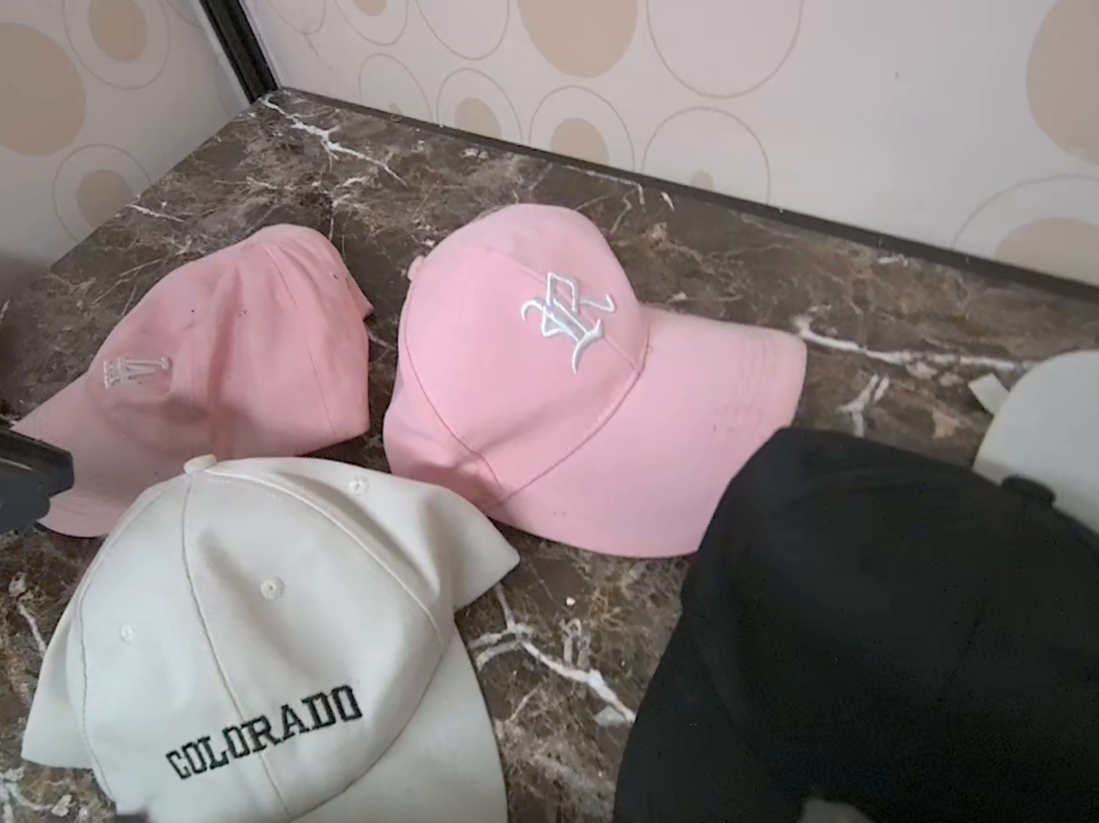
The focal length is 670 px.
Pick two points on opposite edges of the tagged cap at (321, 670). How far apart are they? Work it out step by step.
Real span: about 18.8 cm
Opposite edges: (60, 620), (483, 701)
Span in the image = sqrt((483 - 60)^2 + (701 - 620)^2) = 431 px
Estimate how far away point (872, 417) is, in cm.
35.3
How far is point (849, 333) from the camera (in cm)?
38.5
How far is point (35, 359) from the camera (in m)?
0.559
